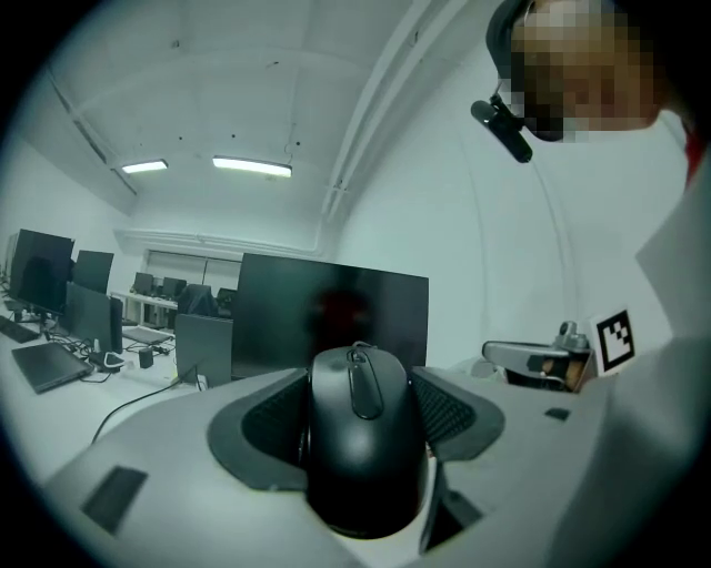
How far back from the lens is the mouse located at 361,438?
6.8 cm
Compute the depth of the dark monitor located at 332,311 in camera coordinates.
47.8 cm
Give me the depth of pixel 249,203.
288.2 cm
